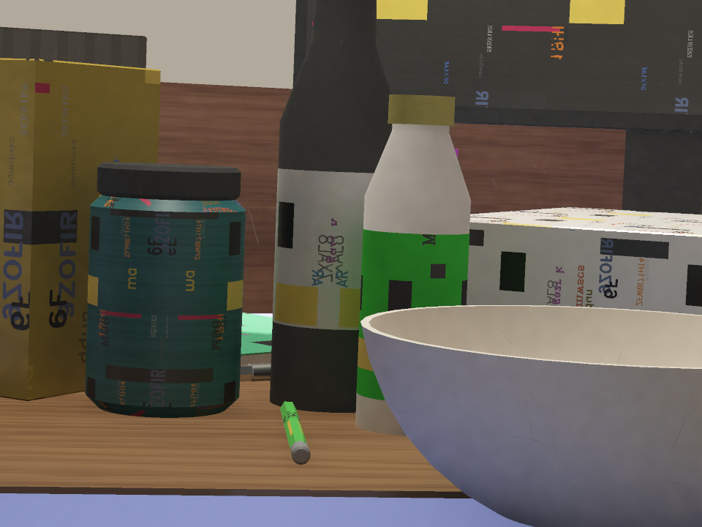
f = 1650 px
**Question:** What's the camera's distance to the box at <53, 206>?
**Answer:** Approx. 79.2 cm

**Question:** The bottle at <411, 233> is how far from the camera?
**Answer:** Approx. 72.9 cm

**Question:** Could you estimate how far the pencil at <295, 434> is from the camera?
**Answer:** Approx. 69.0 cm

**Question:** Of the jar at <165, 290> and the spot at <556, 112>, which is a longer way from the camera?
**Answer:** The spot at <556, 112>

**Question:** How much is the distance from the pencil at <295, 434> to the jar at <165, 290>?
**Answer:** Approx. 10.2 cm

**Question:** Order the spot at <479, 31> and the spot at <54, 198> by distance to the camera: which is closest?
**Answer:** The spot at <54, 198>

